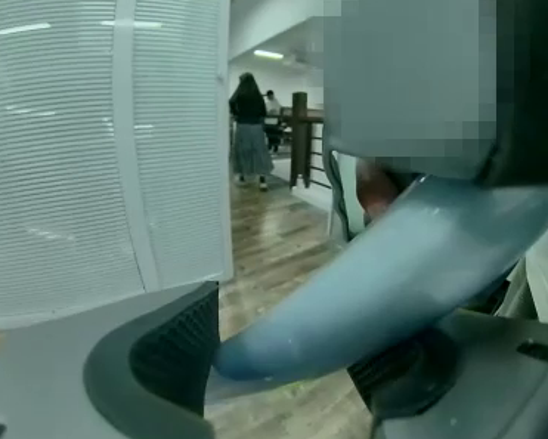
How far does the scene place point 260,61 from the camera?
14.107ft

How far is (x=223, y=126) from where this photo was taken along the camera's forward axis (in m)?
1.09

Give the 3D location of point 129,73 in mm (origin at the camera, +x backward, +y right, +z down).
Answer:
(-742, -651, -618)

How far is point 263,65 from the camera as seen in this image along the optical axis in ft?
14.36

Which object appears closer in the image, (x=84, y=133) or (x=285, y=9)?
(x=84, y=133)

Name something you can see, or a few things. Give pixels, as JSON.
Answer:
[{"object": "grey metal mop pole", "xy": [415, 269]}]

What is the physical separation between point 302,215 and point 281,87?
3.90 meters

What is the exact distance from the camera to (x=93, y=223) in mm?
930

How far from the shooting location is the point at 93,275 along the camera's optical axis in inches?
40.17

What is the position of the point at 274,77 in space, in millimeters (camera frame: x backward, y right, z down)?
(-4607, 4, -3359)

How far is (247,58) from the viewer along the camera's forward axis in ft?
13.57

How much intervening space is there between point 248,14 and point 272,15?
2.825 ft

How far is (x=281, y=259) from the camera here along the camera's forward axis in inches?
68.78

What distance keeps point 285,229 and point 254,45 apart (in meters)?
3.25

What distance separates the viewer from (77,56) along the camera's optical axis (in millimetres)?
594

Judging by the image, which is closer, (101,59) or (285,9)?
(101,59)

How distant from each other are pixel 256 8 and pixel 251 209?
3.46 metres

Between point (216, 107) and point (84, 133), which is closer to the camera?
point (84, 133)
